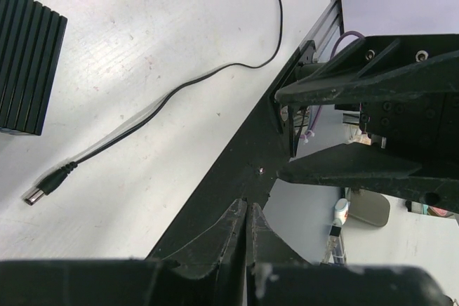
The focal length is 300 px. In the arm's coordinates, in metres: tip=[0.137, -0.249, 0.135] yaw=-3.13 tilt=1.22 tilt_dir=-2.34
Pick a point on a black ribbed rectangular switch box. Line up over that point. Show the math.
Black ribbed rectangular switch box: at (12, 28)
Going straight down, the gripper lands at: (87, 182)
Gap right in the picture ~ -0.048 m
Gap up in the picture ~ 0.084 m
Picture right, in the arm's axes = (cos(yaw), sin(yaw)) = (cos(-3.13), sin(-3.13)) = (-1.000, -0.012)
Picture up, in the arm's axes = (-sin(yaw), cos(yaw)) = (0.012, -1.000)
Move = gap right * picture right + gap up * picture up = -0.048 * (-1.000, -0.012) + 0.084 * (0.012, -1.000) = (0.049, -0.083) m
New position = tip + move = (0.137, -0.249) + (0.049, -0.083) = (0.186, -0.332) m
Length of the move = sqrt(0.049**2 + (-0.083)**2) = 0.096 m
Lined up already (within 0.02 m)? 0.096 >= 0.02, so no
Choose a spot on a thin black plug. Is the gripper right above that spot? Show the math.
Thin black plug: at (55, 178)
Going straight down, the gripper lands at: (87, 182)
Gap right in the picture ~ -0.023 m
Gap up in the picture ~ 0.006 m
Picture right, in the arm's axes = (cos(yaw), sin(yaw)) = (cos(-3.13), sin(-3.13)) = (-1.000, -0.012)
Picture up, in the arm's axes = (-sin(yaw), cos(yaw)) = (0.012, -1.000)
Move = gap right * picture right + gap up * picture up = -0.023 * (-1.000, -0.012) + 0.006 * (0.012, -1.000) = (0.023, -0.006) m
New position = tip + move = (0.137, -0.249) + (0.023, -0.006) = (0.160, -0.255) m
Length of the move = sqrt(0.023**2 + (-0.006)**2) = 0.024 m
Lined up (within 0.02 m)? 0.024 >= 0.02, so no
